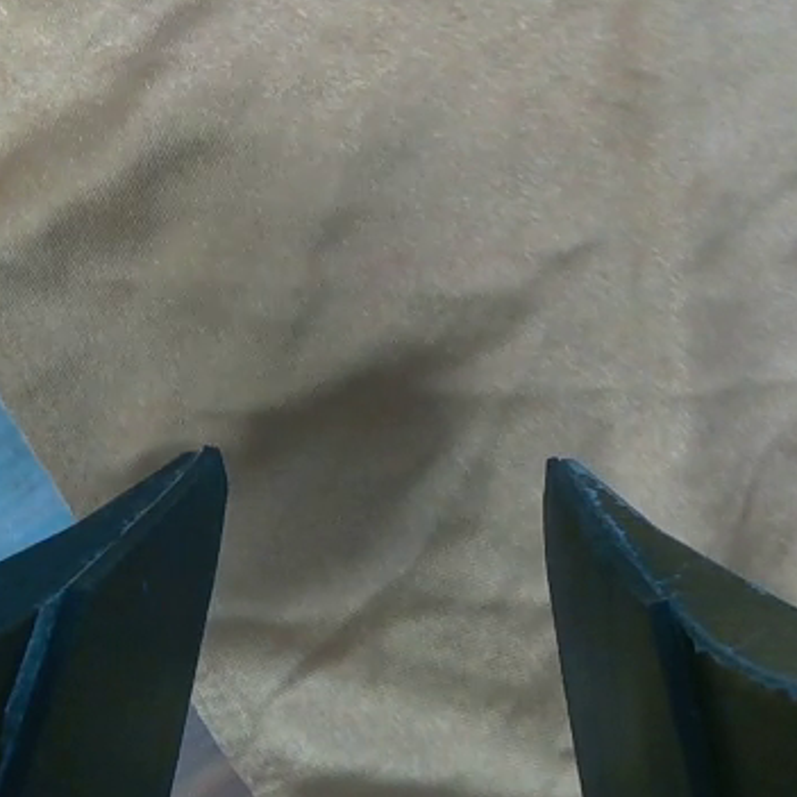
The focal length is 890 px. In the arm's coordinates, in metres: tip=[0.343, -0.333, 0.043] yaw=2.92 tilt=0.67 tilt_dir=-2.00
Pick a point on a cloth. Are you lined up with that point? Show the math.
Cloth: at (398, 141)
Going straight down, the gripper lands at: (363, 429)
Error right in the picture ≈ 0.006 m
Error up in the picture ≈ 0.056 m
Picture right, in the arm's axes = (cos(yaw), sin(yaw)) = (cos(2.92), sin(2.92)) = (-0.976, 0.220)
Picture up, in the arm's axes = (-sin(yaw), cos(yaw)) = (-0.220, -0.976)
Move = error right × picture right + error up × picture up = 0.006 × (-0.976, 0.220) + 0.056 × (-0.220, -0.976) = (-0.018, -0.053) m
Target = tip + move = (0.343, -0.333) + (-0.018, -0.053) = (0.325, -0.386) m
Distance to move = √((-0.018)² + (-0.053)²) = 0.056 m
Lined up (within 0.02 m)? 0.056 ≥ 0.02, so no
